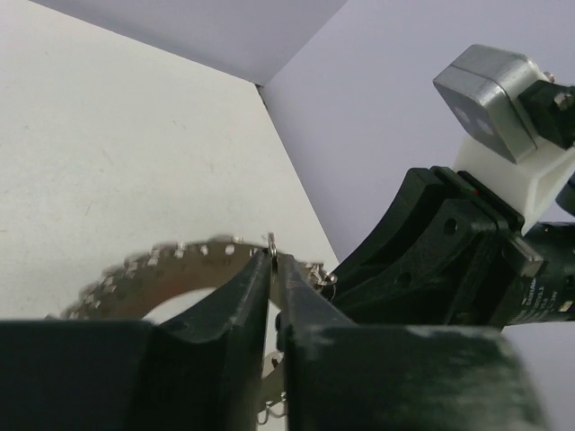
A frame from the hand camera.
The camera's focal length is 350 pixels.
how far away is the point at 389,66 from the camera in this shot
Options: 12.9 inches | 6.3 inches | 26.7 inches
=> 26.7 inches
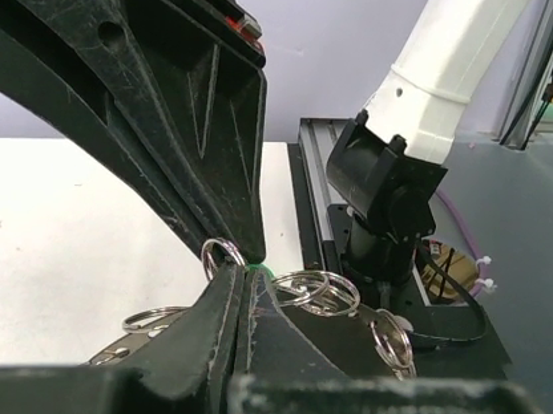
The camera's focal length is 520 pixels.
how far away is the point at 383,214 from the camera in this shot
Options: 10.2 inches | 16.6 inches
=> 16.6 inches
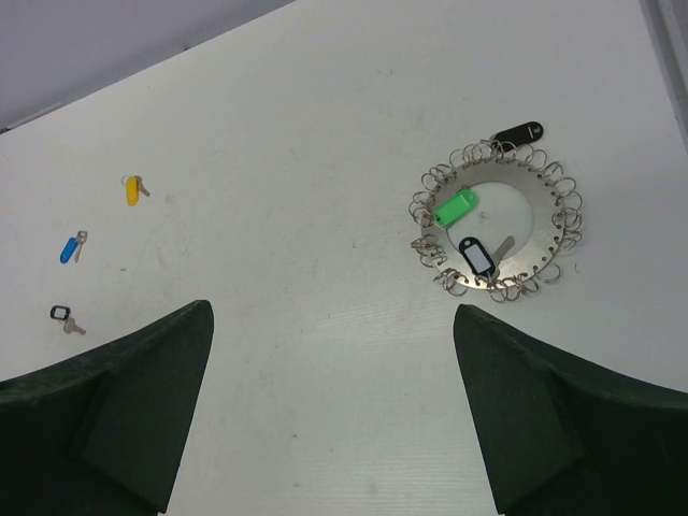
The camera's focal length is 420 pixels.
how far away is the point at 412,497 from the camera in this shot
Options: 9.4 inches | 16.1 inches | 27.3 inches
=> 16.1 inches
